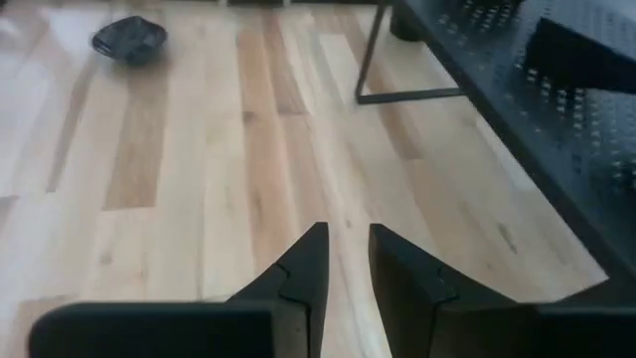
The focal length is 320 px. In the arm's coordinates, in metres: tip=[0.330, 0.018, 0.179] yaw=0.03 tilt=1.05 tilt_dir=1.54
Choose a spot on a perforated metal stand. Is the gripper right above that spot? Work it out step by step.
Perforated metal stand: pixel (400, 95)
Where the gripper would land: (306, 354)
Error right in the image: about 0.122 m
Error up in the image: about 0.328 m
Image right, in the arm's axes = (cos(yaw), sin(yaw)) = (cos(0.03), sin(0.03)) = (1.000, 0.030)
Image up, in the arm's axes = (-sin(yaw), cos(yaw)) = (-0.030, 1.000)
Move = error right * image right + error up * image up = 0.122 * (1.000, 0.030) + 0.328 * (-0.030, 1.000) = (0.112, 0.332) m
Target = tip + move = (0.330, 0.018) + (0.112, 0.332) = (0.442, 0.350) m
Length of the move = sqrt(0.112^2 + 0.332^2) = 0.350 m
Lined up (within 0.02 m)? 0.350 >= 0.02, so no
